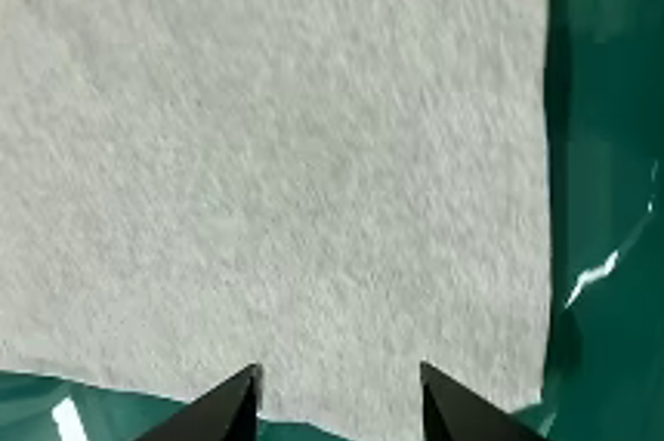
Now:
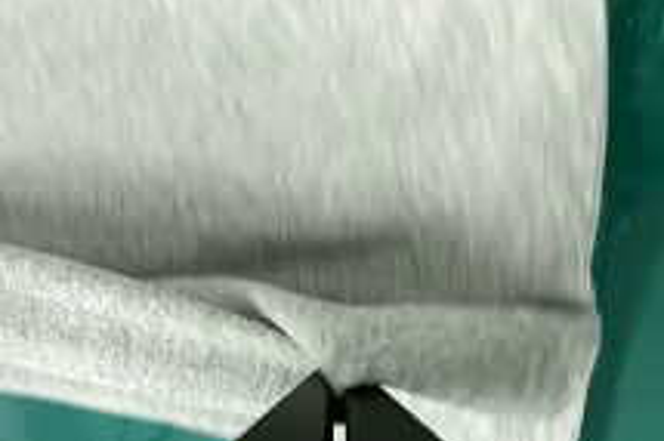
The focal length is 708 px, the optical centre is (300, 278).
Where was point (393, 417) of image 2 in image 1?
on the gripper
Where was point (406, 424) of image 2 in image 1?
on the gripper
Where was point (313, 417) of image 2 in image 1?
on the gripper
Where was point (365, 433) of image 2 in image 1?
on the gripper
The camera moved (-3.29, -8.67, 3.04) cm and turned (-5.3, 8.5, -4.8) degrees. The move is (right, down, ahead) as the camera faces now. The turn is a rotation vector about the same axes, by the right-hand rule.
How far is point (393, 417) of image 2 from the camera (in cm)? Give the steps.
Match in image 1: it moves with the camera, so can't triangulate
Estimated depth: about 13.4 cm
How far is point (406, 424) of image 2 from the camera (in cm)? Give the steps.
Match in image 1: it moves with the camera, so can't triangulate
Estimated depth: about 13.3 cm
